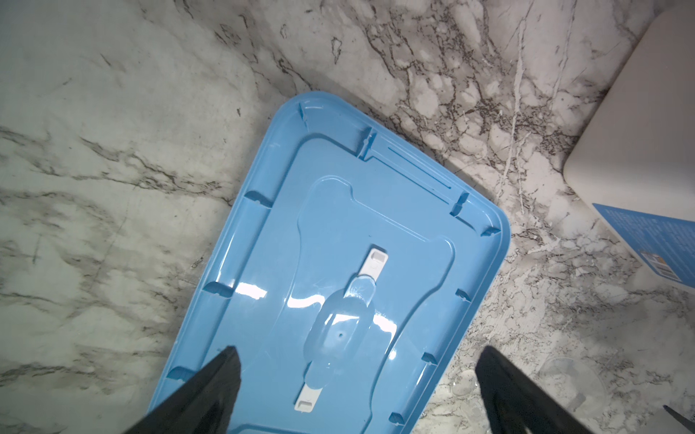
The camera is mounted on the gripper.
[request] In the camera on the hand, the blue lid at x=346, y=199 is how much up or down from the gripper center line?
[reply] 13 millimeters up
[request] If I wanted my jaws lined up with the blue lid, how far would I slide sideways?
[reply] 7 millimeters to the left
[request] Advance the TCP 200 millimeters along its approach direction: would it remain short of the blue lid?
A: No
B: Yes
[reply] A
